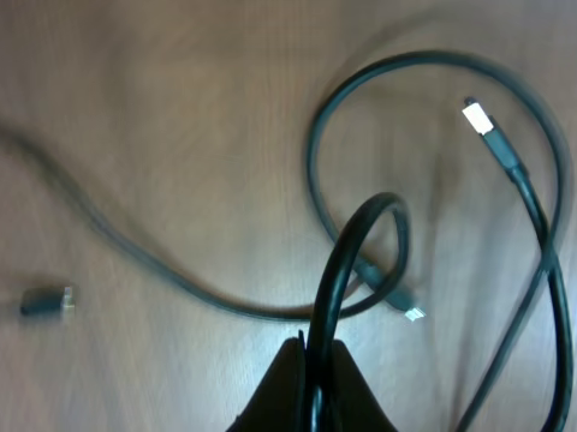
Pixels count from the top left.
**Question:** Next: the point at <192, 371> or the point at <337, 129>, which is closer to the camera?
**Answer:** the point at <337, 129>

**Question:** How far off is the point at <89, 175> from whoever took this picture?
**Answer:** 21.8 cm

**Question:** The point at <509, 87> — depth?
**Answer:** 17.6 cm

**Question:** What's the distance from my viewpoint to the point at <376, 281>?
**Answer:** 21.6 cm

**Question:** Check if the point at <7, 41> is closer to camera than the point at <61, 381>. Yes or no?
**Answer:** yes

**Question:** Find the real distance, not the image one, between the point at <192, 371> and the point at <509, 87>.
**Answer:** 24.3 cm

